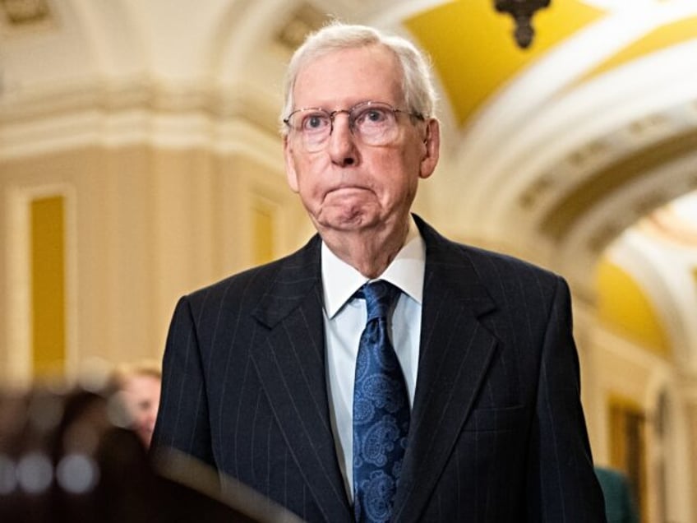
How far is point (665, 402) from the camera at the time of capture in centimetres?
2734

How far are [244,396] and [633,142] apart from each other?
526 inches

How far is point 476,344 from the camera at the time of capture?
2619mm

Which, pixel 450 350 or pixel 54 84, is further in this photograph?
pixel 54 84

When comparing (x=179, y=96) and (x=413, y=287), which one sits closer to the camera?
(x=413, y=287)

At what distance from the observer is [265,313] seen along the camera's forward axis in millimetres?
2686

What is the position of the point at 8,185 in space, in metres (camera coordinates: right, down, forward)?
(-2.30, -0.52, 10.90)

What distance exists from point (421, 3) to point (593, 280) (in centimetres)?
756

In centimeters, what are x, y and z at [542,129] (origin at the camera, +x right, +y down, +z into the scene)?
(180, -122, 1490)

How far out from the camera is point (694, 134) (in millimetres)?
15789

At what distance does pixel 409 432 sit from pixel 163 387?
0.42m

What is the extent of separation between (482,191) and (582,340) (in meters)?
3.91

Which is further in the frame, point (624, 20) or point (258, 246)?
point (624, 20)

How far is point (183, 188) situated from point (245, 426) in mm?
8206

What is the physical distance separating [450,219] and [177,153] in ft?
16.4

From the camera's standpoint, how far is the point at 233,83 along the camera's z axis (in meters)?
10.9

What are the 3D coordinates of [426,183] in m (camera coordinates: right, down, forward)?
(0.71, -0.71, 14.68)

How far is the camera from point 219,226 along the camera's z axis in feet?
35.4

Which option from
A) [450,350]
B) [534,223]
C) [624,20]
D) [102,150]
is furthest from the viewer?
[534,223]

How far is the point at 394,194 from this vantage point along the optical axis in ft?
8.64

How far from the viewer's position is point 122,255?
412 inches

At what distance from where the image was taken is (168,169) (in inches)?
418

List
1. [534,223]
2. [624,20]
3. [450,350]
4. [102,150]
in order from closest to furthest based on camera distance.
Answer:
[450,350], [102,150], [624,20], [534,223]
